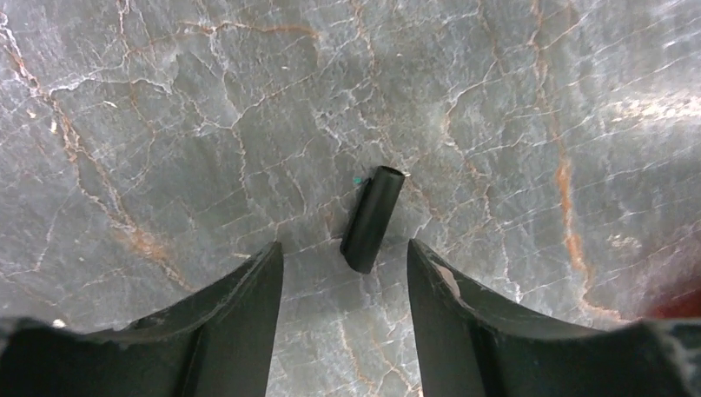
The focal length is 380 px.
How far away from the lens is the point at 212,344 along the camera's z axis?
2.69 inches

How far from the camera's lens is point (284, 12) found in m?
0.121

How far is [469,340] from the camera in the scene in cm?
6.2

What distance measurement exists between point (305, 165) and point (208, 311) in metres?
0.071

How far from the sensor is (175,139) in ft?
0.434

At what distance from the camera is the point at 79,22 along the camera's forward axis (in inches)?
4.59

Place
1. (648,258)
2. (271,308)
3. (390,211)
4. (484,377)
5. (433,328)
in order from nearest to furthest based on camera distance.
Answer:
(484,377)
(433,328)
(271,308)
(390,211)
(648,258)

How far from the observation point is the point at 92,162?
132mm

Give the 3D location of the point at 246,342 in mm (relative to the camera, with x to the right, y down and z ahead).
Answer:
(-25, 34, 88)

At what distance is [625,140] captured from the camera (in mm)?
147

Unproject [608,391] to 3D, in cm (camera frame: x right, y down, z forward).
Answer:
(2.3, 1.7, 3.3)

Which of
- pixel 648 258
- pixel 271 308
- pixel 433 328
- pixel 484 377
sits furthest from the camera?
pixel 648 258

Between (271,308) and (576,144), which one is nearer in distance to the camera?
(271,308)

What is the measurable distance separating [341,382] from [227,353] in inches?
4.77

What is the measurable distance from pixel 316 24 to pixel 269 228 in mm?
76

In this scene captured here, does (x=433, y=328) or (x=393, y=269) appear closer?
(x=433, y=328)

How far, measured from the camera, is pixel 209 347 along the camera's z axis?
67mm

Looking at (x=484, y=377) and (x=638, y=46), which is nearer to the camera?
(x=484, y=377)

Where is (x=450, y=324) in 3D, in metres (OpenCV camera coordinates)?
(0.020, 0.026, 0.076)

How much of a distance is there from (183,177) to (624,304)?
20.5 cm

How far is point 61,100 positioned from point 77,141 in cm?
1.4

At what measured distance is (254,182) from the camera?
5.53 inches

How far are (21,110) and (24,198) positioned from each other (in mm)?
32
